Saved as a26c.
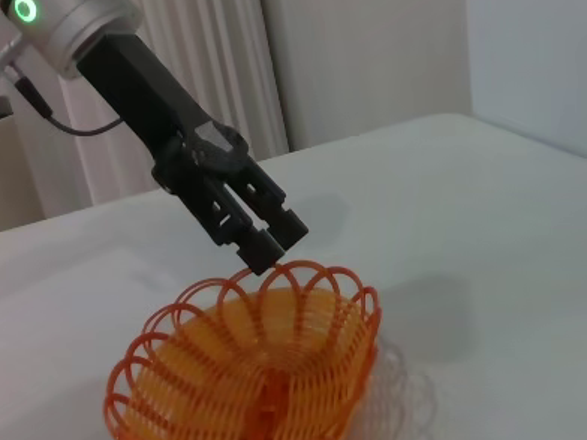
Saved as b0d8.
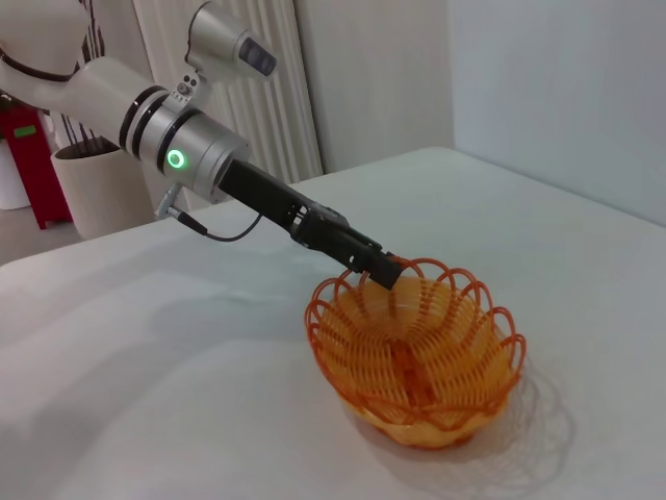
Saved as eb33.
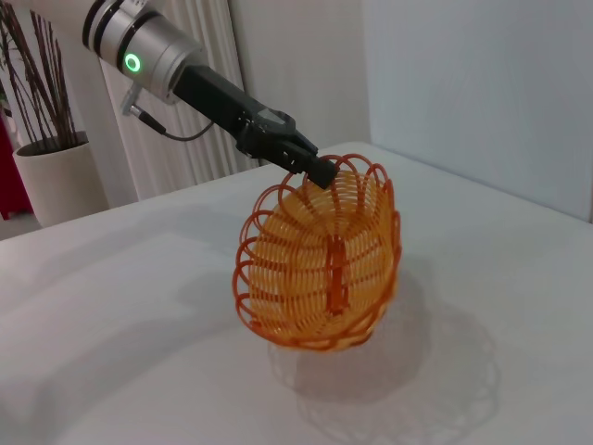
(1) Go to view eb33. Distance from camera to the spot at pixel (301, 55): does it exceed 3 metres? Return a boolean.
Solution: false
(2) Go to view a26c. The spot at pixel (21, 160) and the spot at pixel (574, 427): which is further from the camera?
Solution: spot at pixel (21, 160)
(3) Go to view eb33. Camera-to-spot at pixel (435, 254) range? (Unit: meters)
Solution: 0.53
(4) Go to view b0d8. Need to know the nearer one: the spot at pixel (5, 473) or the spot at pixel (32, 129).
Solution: spot at pixel (5, 473)
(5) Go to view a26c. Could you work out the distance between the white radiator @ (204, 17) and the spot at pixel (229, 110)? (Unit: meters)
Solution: 0.21
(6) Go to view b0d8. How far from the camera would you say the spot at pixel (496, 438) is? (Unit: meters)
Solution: 0.36
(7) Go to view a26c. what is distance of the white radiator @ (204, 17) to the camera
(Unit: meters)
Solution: 1.98
